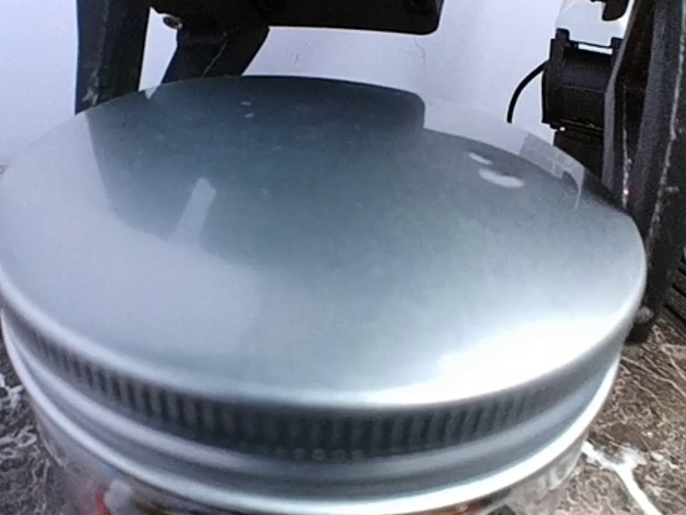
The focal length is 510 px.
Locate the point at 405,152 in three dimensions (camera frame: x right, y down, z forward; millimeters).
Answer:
(9, -15, 70)

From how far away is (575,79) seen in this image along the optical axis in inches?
14.37

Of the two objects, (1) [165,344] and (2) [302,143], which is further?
(2) [302,143]

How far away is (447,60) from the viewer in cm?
58.7

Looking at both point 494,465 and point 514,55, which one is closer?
point 494,465

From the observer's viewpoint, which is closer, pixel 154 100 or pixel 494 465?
pixel 494 465

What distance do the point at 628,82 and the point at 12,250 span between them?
10.9 centimetres

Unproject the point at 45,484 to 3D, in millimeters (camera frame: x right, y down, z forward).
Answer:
(-93, 72, 131)

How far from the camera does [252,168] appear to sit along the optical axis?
0.06 metres

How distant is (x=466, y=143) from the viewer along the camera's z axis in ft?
0.25

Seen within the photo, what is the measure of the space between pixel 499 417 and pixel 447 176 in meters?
0.04

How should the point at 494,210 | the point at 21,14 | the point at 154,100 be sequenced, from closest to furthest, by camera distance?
the point at 494,210 < the point at 154,100 < the point at 21,14

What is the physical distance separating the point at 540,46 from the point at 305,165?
645mm

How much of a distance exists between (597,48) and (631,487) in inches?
13.18

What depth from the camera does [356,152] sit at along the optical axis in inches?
2.71

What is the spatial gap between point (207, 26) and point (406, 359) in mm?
112

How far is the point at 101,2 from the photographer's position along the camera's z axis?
3.15 inches

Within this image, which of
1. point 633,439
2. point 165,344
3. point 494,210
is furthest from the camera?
point 633,439

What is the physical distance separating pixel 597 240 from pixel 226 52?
103 millimetres

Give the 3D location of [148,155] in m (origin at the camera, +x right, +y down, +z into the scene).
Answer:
(-0.025, -0.014, 0.063)

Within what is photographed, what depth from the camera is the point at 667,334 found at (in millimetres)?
247

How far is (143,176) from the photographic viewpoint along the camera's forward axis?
58 mm

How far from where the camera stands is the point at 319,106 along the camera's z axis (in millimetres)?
83
